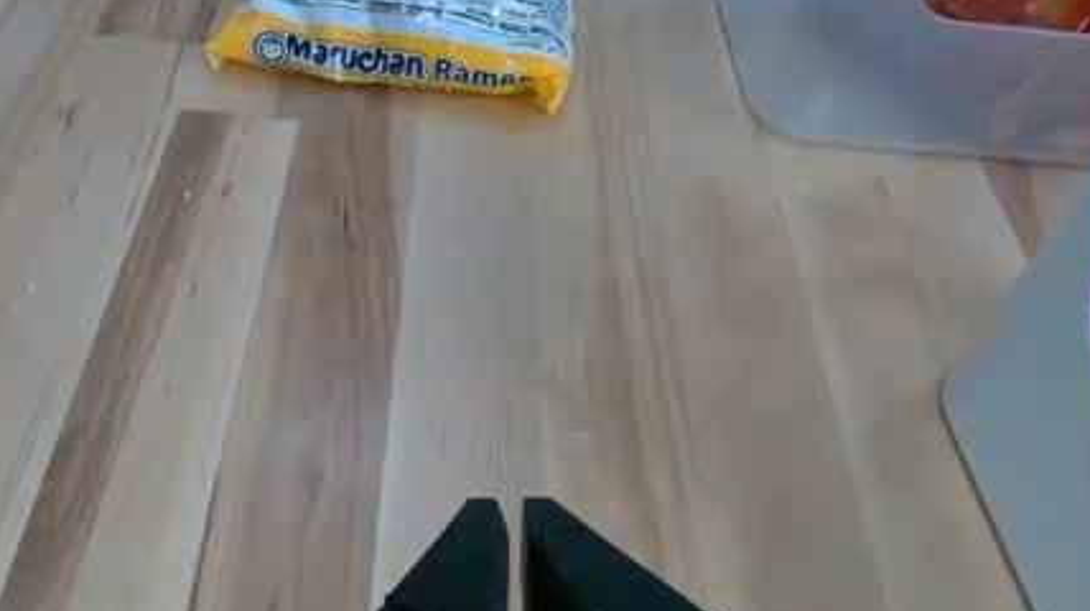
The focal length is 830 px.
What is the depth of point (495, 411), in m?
0.240
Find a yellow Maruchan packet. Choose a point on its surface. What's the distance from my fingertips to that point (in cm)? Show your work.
Where the fingertips would meet: at (521, 532), depth ≈ 10.9 cm
Yellow Maruchan packet: at (416, 8), depth ≈ 30.4 cm
Forward = object depth - fingertip depth = 30.4 - 10.9 = 19.5 cm
Right of the fingertips ≈ -2.0 cm
Down from the fingertips ≈ -15.9 cm
Distance = √(forward² + right² + down²) = √(19.5² + (-2.0)² + (-15.9)²) = 25.2 cm
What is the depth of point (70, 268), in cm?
25.5
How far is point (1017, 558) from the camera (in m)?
0.223
